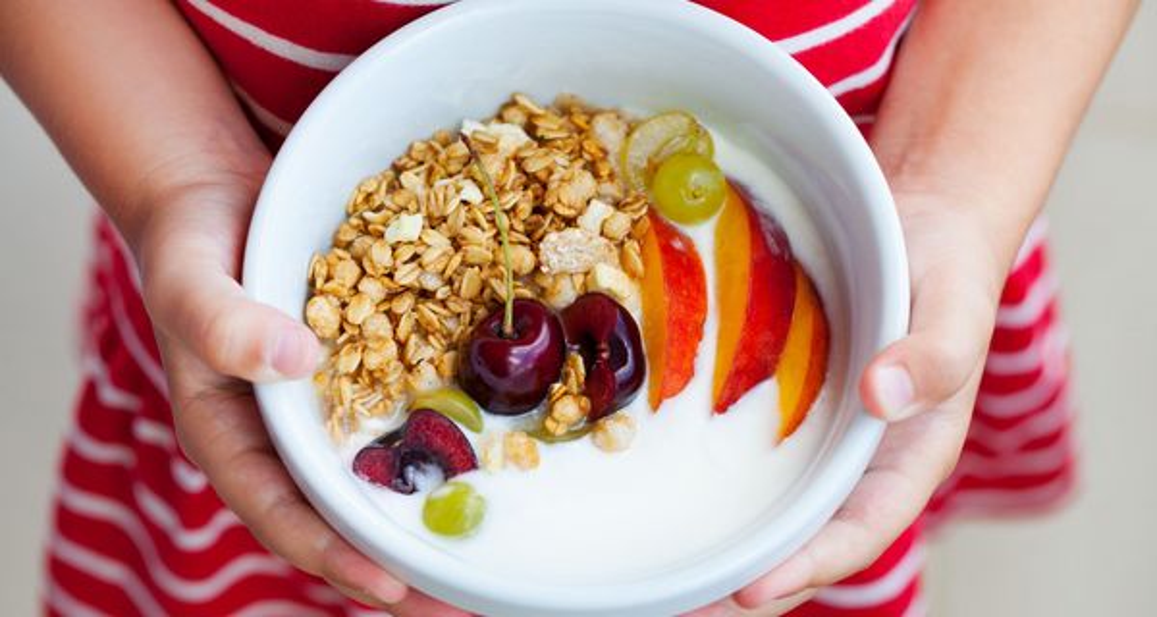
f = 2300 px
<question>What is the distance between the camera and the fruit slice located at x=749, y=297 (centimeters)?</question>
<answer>49cm or so.</answer>
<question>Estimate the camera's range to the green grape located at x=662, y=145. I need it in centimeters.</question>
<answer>51cm from the camera.</answer>
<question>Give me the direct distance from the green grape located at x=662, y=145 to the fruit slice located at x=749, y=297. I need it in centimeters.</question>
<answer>Somewhere around 4cm.</answer>
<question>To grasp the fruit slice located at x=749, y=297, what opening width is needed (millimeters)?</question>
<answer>I'd say 16mm.</answer>
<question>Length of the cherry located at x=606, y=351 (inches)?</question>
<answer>It's 1in long.</answer>
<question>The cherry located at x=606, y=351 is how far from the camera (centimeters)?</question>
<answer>About 48cm from the camera.</answer>
